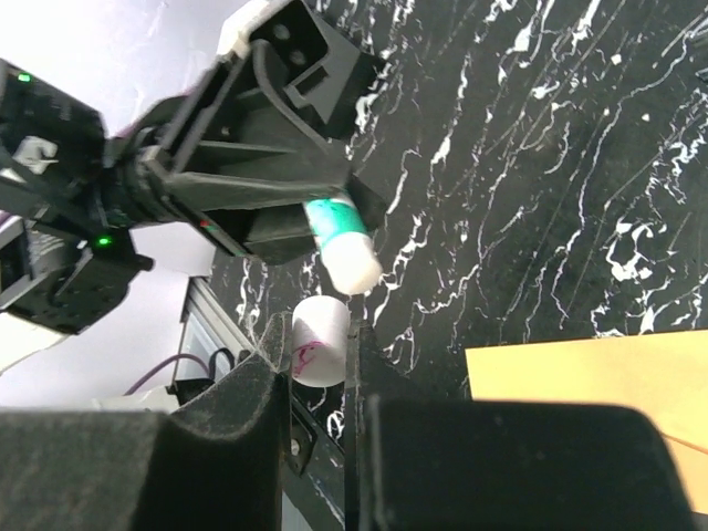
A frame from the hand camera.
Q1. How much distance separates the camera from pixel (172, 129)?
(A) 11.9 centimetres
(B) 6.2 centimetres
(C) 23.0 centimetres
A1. (C) 23.0 centimetres

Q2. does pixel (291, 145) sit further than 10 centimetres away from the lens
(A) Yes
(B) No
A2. (A) Yes

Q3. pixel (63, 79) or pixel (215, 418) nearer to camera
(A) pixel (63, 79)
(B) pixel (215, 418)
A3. (B) pixel (215, 418)

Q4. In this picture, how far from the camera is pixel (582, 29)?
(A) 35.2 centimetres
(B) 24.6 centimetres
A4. (A) 35.2 centimetres

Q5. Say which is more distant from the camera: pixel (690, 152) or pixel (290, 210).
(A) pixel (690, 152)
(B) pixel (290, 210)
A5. (A) pixel (690, 152)

